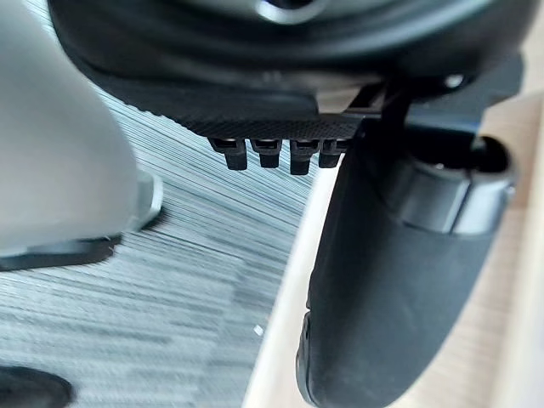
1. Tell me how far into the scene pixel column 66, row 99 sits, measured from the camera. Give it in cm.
13.6 cm
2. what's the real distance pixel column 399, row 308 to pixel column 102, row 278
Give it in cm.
54.6 cm
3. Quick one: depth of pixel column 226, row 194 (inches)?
22.8 in
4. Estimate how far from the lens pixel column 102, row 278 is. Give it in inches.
18.1 in
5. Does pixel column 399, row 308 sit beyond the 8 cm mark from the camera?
no
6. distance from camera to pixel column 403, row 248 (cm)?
4.7 cm
